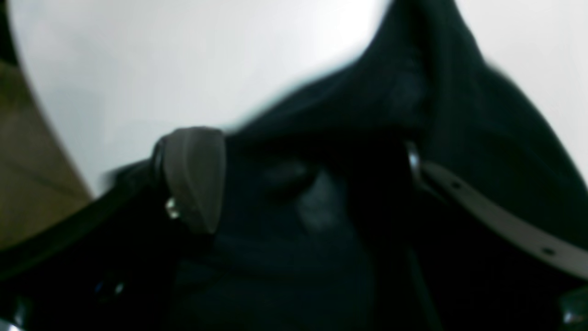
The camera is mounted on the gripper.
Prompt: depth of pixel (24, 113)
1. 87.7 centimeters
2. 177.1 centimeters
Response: 1

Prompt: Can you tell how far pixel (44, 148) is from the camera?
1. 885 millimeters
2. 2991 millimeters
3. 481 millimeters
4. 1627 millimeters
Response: 1

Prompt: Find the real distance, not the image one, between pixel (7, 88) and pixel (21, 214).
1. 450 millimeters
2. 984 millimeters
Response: 1

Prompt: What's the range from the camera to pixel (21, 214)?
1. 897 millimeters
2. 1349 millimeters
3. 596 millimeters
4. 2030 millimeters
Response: 1

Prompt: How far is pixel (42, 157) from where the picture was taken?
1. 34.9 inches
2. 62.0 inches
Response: 1

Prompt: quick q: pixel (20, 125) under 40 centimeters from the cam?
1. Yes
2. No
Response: 2

